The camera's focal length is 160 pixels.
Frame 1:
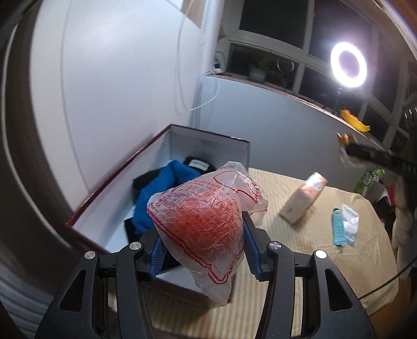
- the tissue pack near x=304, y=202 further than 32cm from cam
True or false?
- false
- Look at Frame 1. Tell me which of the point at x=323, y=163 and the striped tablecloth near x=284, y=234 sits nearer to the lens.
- the striped tablecloth near x=284, y=234
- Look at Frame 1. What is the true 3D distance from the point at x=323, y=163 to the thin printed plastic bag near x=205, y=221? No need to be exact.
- 89cm
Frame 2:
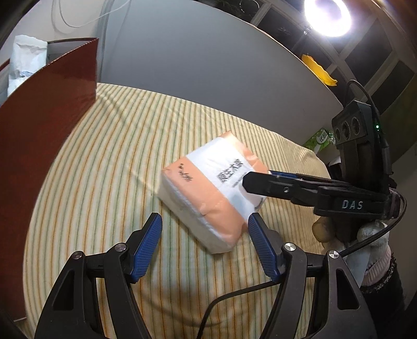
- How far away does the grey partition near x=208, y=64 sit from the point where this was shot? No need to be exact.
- 47cm
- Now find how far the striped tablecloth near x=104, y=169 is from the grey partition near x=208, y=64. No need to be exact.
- 52cm
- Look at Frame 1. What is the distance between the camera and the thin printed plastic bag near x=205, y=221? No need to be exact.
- 8cm
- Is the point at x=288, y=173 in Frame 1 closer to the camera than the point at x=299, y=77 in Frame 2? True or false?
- false
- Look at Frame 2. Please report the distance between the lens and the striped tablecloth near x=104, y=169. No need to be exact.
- 14cm
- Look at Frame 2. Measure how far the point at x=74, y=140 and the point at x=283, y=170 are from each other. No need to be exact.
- 33cm
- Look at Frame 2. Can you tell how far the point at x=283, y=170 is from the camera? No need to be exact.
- 27cm
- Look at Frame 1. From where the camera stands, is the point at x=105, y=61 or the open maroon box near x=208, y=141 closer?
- the point at x=105, y=61
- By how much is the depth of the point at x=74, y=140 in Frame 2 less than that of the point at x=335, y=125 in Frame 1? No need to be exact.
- 43cm
